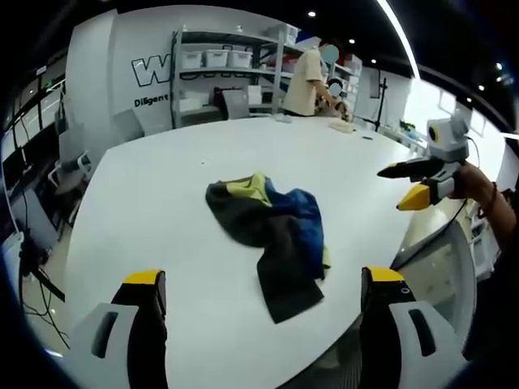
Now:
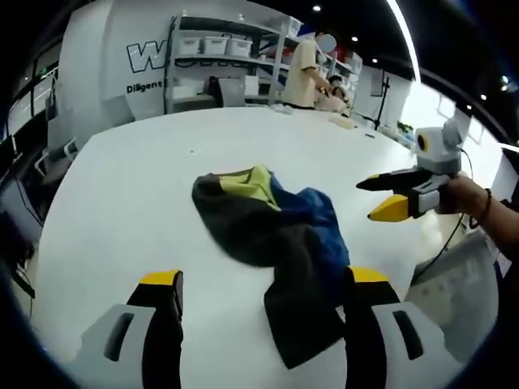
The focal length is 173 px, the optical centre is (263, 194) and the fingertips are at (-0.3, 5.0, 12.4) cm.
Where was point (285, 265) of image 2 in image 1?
[271, 245]
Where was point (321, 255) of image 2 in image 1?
[300, 238]
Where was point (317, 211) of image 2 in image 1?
[301, 206]
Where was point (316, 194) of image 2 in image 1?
[302, 193]
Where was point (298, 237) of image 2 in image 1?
[281, 225]
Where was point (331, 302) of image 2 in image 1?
[309, 274]
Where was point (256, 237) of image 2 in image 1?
[253, 225]
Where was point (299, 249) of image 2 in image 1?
[282, 233]
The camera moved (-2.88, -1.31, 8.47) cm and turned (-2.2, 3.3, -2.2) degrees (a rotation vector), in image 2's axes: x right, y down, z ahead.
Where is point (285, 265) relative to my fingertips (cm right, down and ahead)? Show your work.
Match in image 1: (271, 245)
Lens distortion: too large to triangulate
Estimated depth ~ 18.5 cm
Right of the camera ~ 2.5 cm
Down from the camera ~ 8.2 cm
Offset = (right, down, depth) - fingertips = (2.5, 8.2, 18.5) - (-0.3, 5.0, 12.4) = (2.8, 3.2, 6.1) cm
Between the fingers? no
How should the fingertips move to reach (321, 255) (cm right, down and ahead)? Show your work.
Match in image 1: (300, 238)
Lens distortion: too large to triangulate
Estimated depth ~ 20.0 cm
Right of the camera ~ 7.3 cm
Down from the camera ~ 7.7 cm
Offset = (right, down, depth) - fingertips = (7.3, 7.7, 20.0) - (-0.3, 5.0, 12.4) = (7.6, 2.7, 7.6) cm
Between the fingers? no
